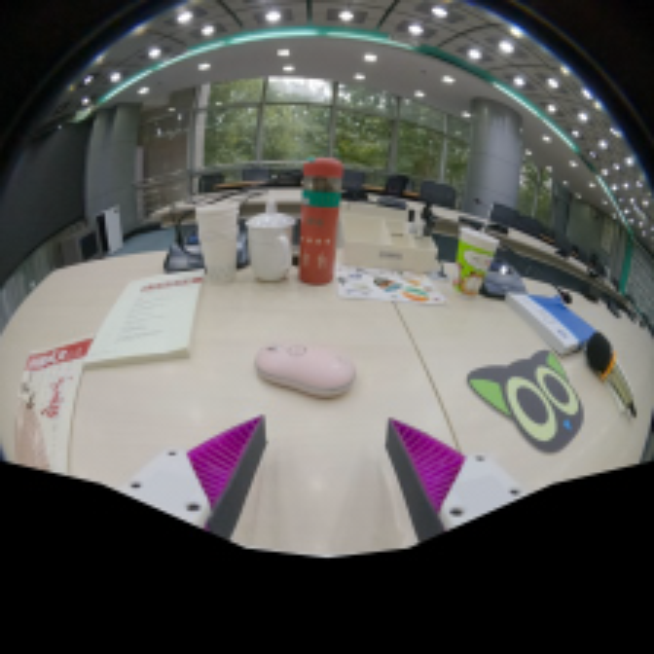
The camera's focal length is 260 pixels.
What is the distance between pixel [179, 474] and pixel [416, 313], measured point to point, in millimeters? They're about 390 millimeters apart.
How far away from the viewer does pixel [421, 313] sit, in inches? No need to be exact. Roughly 16 inches from the viewpoint.
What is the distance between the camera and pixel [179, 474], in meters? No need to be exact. Looks like 0.08 meters.
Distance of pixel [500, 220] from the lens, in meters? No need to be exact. About 2.71 meters.
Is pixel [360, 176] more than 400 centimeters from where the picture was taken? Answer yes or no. no
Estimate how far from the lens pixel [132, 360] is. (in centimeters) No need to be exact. It's about 25 centimeters away.
